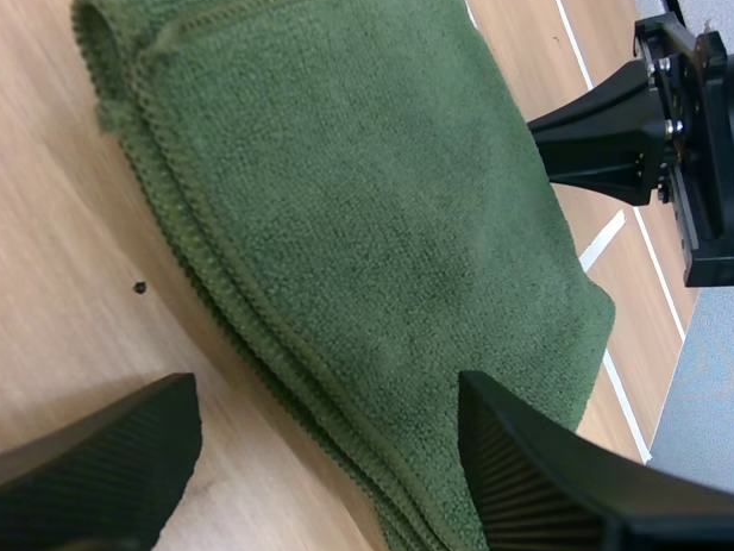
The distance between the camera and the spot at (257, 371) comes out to 130 mm.
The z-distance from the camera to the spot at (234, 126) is 121 mm.
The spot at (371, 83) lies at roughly 154 mm from the camera.
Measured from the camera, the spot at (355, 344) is 137 mm away.
